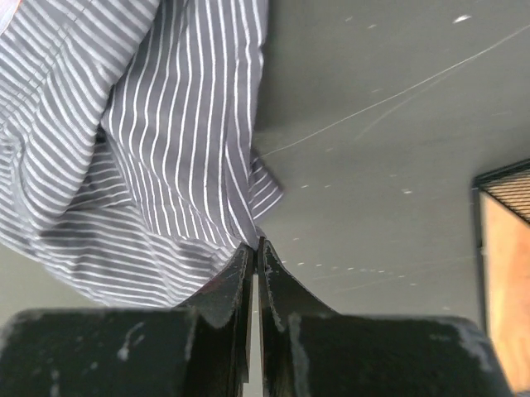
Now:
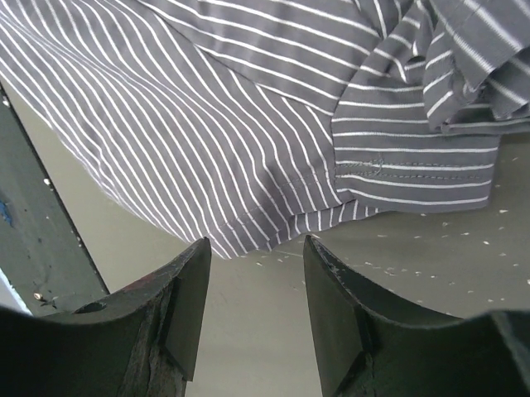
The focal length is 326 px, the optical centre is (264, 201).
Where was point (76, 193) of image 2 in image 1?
out of view
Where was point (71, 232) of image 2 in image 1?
out of view
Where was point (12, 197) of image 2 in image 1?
out of view
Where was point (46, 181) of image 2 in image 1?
out of view
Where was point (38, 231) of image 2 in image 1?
out of view
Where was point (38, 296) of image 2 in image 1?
out of view
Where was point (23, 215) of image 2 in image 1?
out of view
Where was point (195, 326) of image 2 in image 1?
on the gripper
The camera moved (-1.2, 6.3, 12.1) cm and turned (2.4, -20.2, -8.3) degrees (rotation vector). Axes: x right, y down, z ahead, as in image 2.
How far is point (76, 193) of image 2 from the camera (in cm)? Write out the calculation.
Same point in image 1: out of view, so can't triangulate
Depth by eye ≈ 21.6 cm
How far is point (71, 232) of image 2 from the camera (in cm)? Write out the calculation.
Same point in image 1: out of view, so can't triangulate
Depth by eye ≈ 23.7 cm
